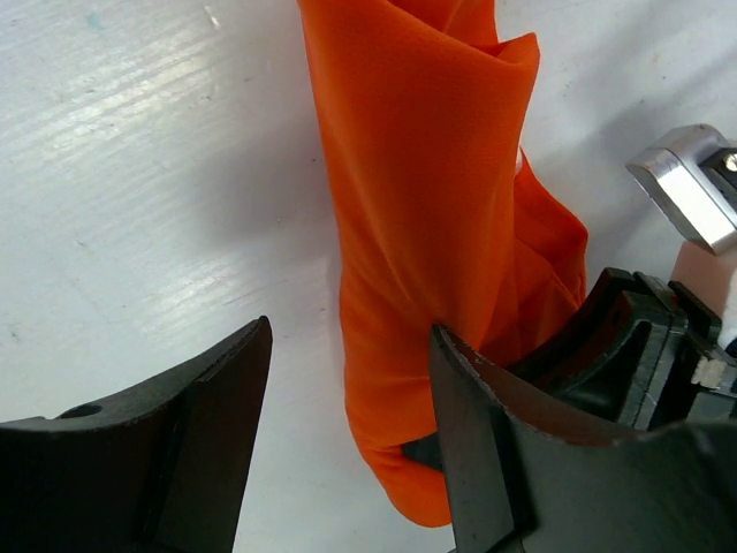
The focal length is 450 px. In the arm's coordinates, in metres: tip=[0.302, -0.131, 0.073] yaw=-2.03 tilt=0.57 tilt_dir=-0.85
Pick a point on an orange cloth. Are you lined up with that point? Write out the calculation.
Orange cloth: pixel (456, 242)
Going straight down, the gripper lands at: (322, 269)
Offset right in the picture ≈ 0.036 m
Offset up in the picture ≈ 0.029 m
Picture right, in the arm's axes = (cos(yaw), sin(yaw)) = (cos(-2.03), sin(-2.03)) = (-0.443, -0.896)
Picture up, in the arm's axes = (-sin(yaw), cos(yaw)) = (0.896, -0.443)
Move = offset right × picture right + offset up × picture up = 0.036 × (-0.443, -0.896) + 0.029 × (0.896, -0.443) = (0.010, -0.045) m
New position = tip + move = (0.302, -0.131) + (0.010, -0.045) = (0.312, -0.176) m
Distance to move = √(0.010² + (-0.045)²) = 0.046 m
Lined up (within 0.02 m)? 0.046 ≥ 0.02, so no
